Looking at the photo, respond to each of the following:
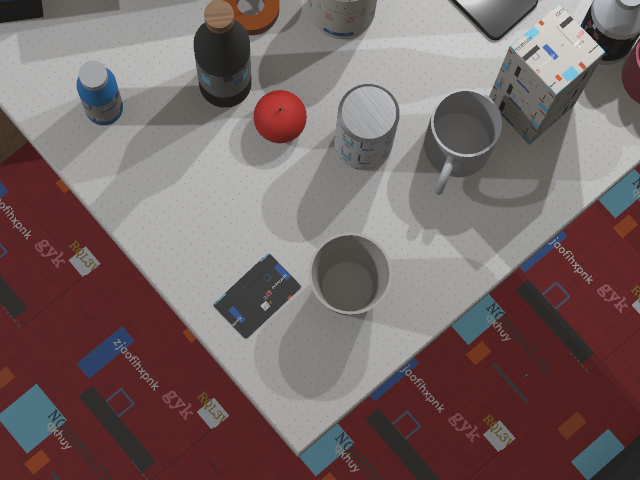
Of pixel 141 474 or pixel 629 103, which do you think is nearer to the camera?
pixel 629 103

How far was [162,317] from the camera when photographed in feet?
9.336

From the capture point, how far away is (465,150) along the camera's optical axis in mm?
1974

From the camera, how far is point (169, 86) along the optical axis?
1.985 m

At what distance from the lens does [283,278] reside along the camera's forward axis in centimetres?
194.0

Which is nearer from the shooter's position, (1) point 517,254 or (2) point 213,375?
(1) point 517,254

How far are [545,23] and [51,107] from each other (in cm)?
56.8

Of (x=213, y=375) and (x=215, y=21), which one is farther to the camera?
(x=213, y=375)

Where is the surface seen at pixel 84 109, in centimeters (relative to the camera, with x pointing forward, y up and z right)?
(195.0, 14.6, -26.3)

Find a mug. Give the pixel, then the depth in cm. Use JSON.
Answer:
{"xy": [461, 134], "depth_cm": 197.7}

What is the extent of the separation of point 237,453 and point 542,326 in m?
0.539

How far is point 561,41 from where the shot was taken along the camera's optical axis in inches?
70.96

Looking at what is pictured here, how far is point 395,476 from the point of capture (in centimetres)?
280.1

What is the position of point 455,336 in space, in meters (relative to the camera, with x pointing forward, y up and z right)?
(2.851, -0.158, 0.221)

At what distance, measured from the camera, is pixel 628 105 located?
1.994 meters

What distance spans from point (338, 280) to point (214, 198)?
167 millimetres

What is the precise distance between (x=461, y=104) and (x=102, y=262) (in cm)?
106.5

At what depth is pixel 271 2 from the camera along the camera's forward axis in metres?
1.989
